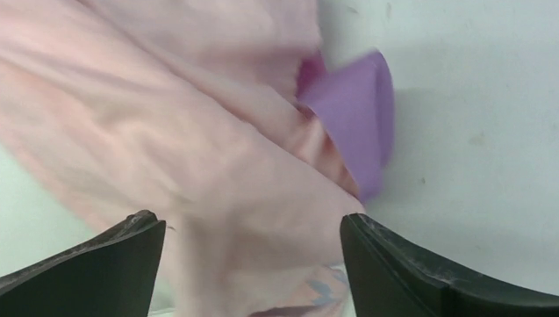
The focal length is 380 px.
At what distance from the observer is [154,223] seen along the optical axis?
0.13 meters

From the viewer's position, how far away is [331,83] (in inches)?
8.69

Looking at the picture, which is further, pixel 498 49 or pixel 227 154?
pixel 498 49

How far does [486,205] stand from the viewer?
12.52 inches

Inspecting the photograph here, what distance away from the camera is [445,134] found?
32.6 centimetres

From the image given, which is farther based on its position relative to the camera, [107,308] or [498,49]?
[498,49]

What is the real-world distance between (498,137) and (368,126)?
0.16m

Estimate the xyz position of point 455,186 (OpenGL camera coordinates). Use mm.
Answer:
(146, -24, -323)

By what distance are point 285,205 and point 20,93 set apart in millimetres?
156

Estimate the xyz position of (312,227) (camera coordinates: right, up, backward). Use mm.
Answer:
(18, -38, -206)

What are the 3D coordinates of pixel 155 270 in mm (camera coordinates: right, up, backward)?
(-46, -41, -137)

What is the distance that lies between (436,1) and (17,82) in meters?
0.32

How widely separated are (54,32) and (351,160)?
168 millimetres

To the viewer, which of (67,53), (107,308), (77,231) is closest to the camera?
(107,308)

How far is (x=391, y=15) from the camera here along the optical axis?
336 millimetres

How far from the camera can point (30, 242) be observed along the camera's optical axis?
401 millimetres

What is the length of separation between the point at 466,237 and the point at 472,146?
75 millimetres

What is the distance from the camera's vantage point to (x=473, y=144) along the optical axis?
1.054ft

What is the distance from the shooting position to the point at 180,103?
18.4 centimetres

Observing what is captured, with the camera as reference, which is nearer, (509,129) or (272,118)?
(272,118)

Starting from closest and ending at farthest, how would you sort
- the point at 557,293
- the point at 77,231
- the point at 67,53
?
the point at 67,53 → the point at 557,293 → the point at 77,231

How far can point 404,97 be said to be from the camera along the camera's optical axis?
33.2 centimetres

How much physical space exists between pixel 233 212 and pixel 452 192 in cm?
21.0
